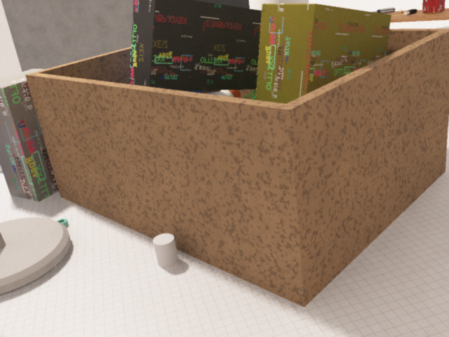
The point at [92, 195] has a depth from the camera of 595 mm.
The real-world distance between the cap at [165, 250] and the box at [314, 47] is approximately 235 mm.
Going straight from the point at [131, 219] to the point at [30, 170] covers 186 mm.
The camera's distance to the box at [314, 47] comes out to 434 mm.
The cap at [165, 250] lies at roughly 471 mm from the camera.
